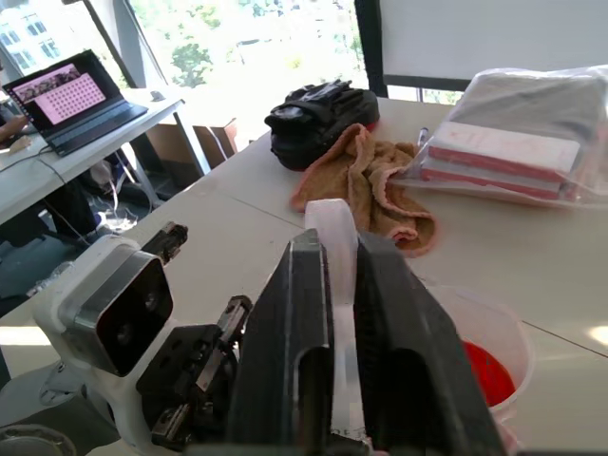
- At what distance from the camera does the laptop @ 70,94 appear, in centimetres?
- About 135.4 centimetres.
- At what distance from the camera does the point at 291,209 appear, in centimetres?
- About 57.3 centimetres.
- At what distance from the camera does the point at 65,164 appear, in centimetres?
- About 116.7 centimetres.
